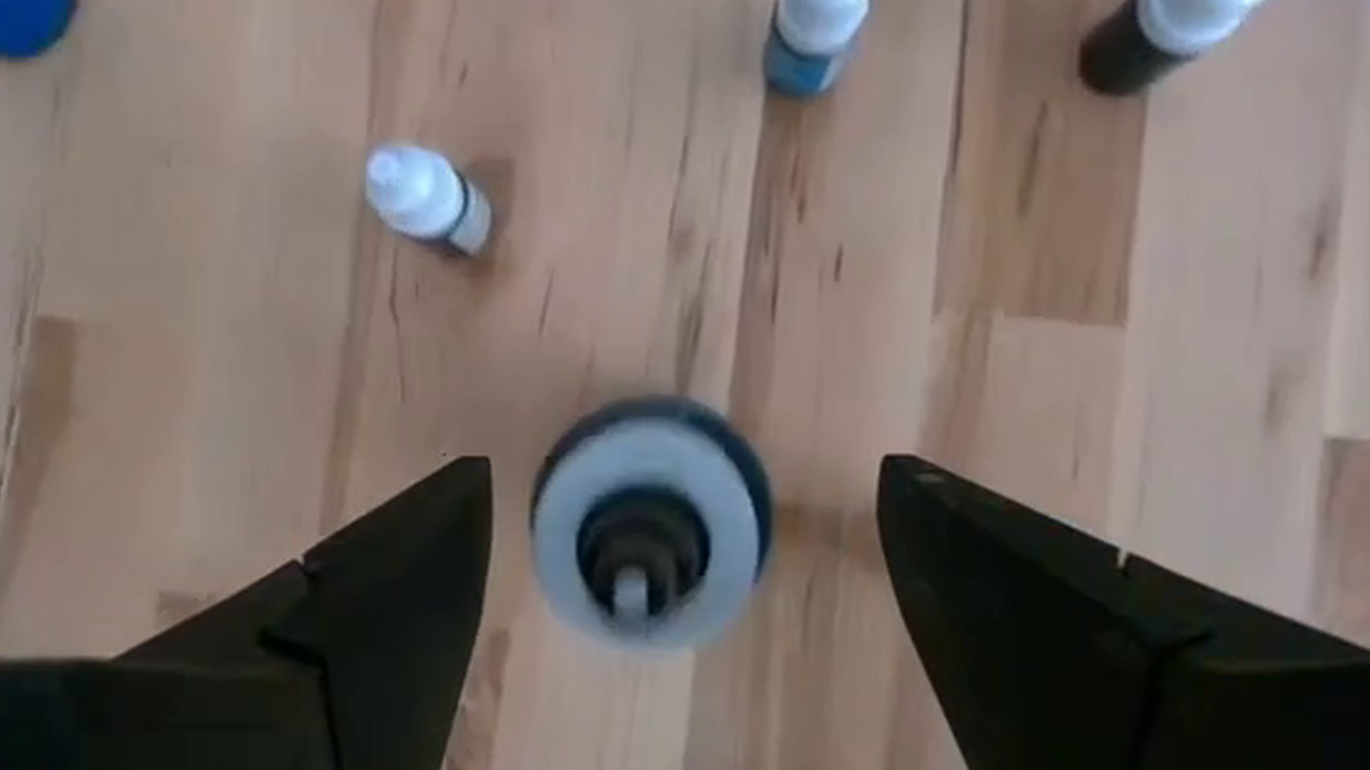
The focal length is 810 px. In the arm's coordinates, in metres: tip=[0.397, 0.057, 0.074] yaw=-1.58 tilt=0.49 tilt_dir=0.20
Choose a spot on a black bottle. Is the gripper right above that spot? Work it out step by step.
Black bottle: at (648, 524)
Going straight down, the gripper lands at: (694, 486)
Offset right in the image ≈ -0.005 m
Offset up in the image ≈ -0.004 m
Image right, in the arm's axes = (cos(yaw), sin(yaw)) = (cos(-1.58), sin(-1.58)) = (-0.009, -1.000)
Image up, in the arm's axes = (-sin(yaw), cos(yaw)) = (1.000, -0.009)
Move = offset right × image right + offset up × image up = -0.005 × (-0.009, -1.000) + (-0.004) × (1.000, -0.009) = (-0.004, 0.005) m
Goal = tip + move = (0.397, 0.057) + (-0.004, 0.005) = (0.393, 0.062) m
Length of the move = √((-0.004)² + 0.005²) = 0.006 m
Lined up (within 0.02 m)? 0.006 < 0.02, so yes
